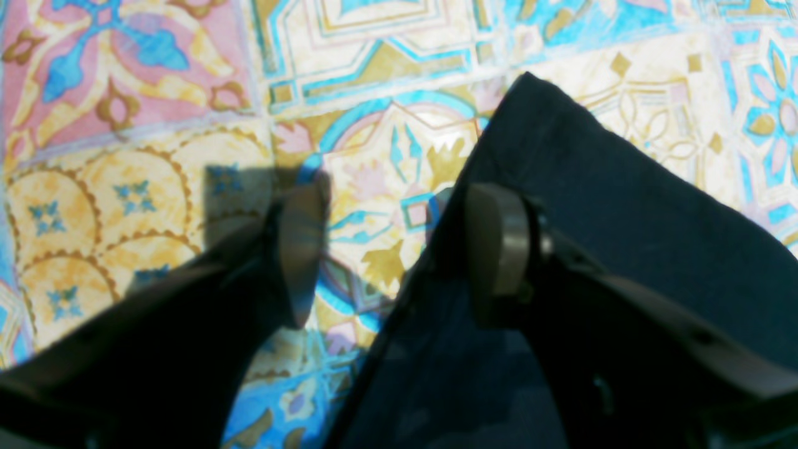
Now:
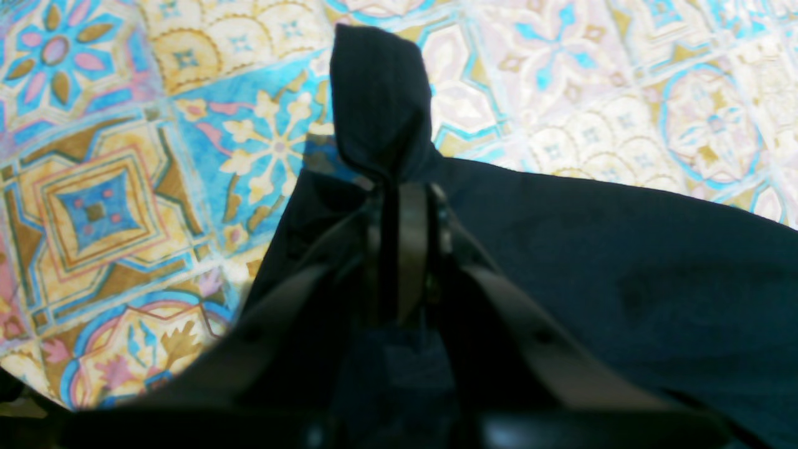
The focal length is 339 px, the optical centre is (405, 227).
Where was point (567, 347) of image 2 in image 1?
on the gripper
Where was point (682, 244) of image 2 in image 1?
out of view
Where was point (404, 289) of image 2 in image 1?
moved
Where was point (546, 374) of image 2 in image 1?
on the gripper
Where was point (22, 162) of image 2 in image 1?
out of view
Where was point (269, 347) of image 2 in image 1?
on the gripper
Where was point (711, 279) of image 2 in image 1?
out of view
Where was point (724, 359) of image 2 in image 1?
out of view
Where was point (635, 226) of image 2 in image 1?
out of view
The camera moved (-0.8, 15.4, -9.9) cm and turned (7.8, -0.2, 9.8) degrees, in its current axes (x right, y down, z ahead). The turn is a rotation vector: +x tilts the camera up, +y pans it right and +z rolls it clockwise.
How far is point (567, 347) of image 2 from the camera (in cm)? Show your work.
Same point in image 1: it moves with the camera, so can't triangulate
Depth by eye ≈ 6.3 cm
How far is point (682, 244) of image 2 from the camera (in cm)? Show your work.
Same point in image 1: out of view, so can't triangulate
Depth by eye ≈ 19.5 cm
